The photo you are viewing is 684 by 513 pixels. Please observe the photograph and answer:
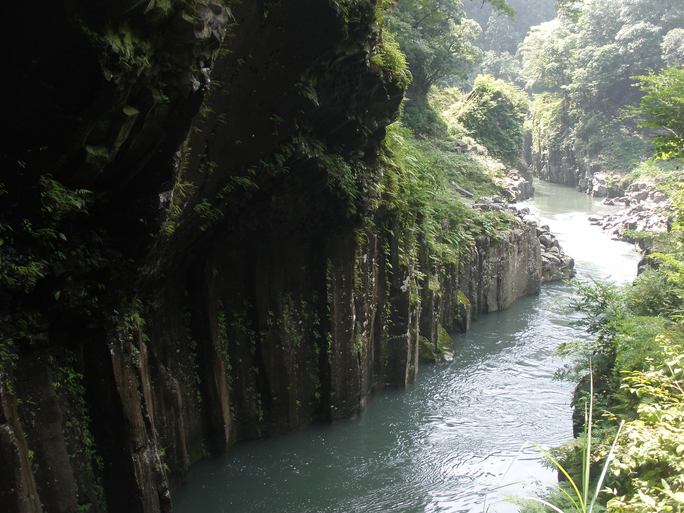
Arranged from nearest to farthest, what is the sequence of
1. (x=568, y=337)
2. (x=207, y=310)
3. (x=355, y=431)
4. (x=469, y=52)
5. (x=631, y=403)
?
(x=631, y=403)
(x=207, y=310)
(x=355, y=431)
(x=568, y=337)
(x=469, y=52)

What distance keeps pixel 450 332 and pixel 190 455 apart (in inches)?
380

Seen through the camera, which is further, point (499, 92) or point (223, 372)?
point (499, 92)

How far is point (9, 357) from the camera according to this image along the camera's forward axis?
17.0 feet

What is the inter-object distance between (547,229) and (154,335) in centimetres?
2069

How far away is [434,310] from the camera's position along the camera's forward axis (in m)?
14.1

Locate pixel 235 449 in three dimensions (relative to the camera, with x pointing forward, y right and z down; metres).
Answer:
(9.59, -2.03, 3.66)

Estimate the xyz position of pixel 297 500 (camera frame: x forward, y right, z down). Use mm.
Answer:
(8540, -750, 4131)

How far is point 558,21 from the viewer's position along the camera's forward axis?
160 ft

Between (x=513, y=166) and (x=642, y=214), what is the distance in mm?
7995

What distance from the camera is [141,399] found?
672 centimetres

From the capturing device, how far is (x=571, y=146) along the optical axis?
47334 millimetres

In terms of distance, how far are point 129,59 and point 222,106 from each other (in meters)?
2.60

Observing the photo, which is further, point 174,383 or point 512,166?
point 512,166

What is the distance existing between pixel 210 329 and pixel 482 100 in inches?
1019

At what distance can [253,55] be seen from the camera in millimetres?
7082

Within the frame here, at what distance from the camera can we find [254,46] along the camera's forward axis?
7000 mm

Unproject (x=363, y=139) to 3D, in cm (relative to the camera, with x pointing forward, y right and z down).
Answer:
(975, 42, -226)

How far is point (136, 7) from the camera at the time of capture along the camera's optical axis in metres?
4.30

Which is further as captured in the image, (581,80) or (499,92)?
(581,80)

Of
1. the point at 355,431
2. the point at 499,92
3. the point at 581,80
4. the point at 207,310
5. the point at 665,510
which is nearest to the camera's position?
the point at 665,510

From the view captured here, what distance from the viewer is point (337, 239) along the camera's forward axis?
1033 cm

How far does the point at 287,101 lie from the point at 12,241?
428cm
